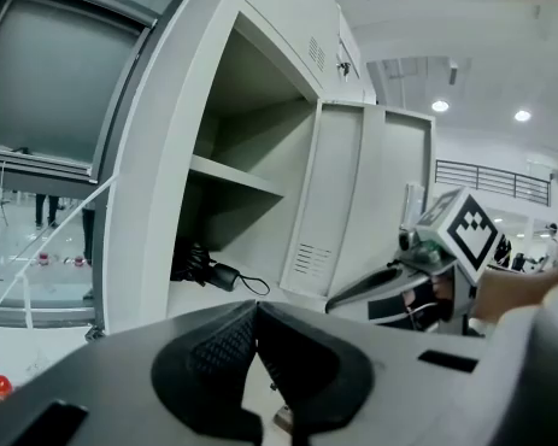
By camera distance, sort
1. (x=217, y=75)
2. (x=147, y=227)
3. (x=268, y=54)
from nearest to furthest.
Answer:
(x=147, y=227) → (x=268, y=54) → (x=217, y=75)

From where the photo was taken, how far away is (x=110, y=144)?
488 mm

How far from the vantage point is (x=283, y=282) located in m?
0.389

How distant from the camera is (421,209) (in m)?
0.318

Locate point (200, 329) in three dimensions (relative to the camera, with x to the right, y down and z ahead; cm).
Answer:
(-3.3, 4.8, 7.0)

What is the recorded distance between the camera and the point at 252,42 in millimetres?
207

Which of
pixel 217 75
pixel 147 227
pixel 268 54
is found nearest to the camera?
pixel 147 227

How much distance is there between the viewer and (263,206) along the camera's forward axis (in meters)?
0.447

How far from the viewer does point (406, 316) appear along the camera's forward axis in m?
0.156

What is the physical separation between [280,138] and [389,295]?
0.403 metres

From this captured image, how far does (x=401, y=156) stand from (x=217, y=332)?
419 mm

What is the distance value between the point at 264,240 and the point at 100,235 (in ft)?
2.273

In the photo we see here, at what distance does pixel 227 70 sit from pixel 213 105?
217 mm

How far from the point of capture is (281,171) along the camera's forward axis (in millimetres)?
422

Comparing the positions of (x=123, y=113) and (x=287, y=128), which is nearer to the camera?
(x=287, y=128)

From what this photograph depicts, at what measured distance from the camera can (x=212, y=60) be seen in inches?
5.89

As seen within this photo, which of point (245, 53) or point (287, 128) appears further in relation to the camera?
point (287, 128)

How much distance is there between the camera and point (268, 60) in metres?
0.250

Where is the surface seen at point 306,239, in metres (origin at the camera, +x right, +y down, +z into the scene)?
(0.058, 0.034, 0.380)

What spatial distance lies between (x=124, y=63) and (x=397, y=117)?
0.997 m

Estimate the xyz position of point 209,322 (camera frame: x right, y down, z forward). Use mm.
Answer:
(-32, 48, 77)

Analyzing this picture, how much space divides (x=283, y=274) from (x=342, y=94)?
1.702ft

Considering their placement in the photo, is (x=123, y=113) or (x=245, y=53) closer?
(x=245, y=53)
